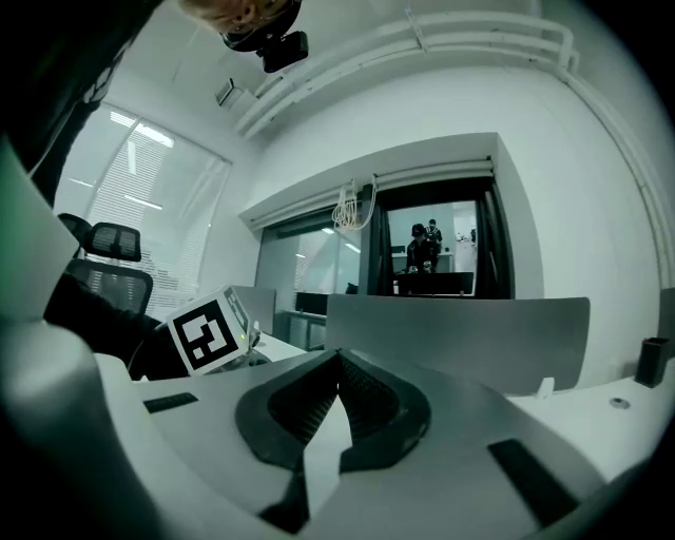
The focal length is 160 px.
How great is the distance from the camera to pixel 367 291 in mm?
885

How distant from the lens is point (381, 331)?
0.431 m

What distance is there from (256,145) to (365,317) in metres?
2.367

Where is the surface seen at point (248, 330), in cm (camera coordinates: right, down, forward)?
(-10.5, 6.9, 16.5)

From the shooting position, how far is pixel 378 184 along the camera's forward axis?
0.910 metres

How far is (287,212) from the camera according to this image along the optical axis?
133.7 cm

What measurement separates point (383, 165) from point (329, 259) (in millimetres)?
884

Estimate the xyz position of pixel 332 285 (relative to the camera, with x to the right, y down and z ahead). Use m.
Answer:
(-0.052, 0.119, 1.393)

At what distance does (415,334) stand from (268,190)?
151.3 centimetres

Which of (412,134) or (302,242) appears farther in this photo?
(302,242)

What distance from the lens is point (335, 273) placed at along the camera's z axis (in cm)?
138.7

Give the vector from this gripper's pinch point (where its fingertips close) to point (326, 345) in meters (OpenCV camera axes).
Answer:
(-0.036, 0.207, 0.427)

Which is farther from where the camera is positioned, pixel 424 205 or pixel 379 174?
pixel 424 205

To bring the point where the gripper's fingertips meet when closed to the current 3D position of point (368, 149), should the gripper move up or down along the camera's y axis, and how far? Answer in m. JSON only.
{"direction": "up", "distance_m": 0.749}

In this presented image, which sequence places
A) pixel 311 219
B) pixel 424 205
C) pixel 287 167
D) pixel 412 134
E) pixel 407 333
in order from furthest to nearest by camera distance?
pixel 311 219, pixel 287 167, pixel 424 205, pixel 412 134, pixel 407 333

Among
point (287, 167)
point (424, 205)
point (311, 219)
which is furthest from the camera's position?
point (311, 219)

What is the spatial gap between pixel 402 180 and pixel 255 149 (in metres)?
1.897

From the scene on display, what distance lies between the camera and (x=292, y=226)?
1.707 meters

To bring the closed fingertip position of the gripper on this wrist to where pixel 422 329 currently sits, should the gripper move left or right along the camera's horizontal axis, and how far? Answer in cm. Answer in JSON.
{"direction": "right", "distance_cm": 22.2}

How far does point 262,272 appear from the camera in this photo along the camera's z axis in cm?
175.0

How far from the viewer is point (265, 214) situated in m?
1.486

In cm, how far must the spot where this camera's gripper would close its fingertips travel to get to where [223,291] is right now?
12.0

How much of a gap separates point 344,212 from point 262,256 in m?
1.256

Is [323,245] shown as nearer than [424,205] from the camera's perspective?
No

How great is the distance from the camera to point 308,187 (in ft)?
3.539

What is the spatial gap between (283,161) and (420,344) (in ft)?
5.481

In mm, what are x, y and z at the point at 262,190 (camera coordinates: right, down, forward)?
(-736, -783, 1352)
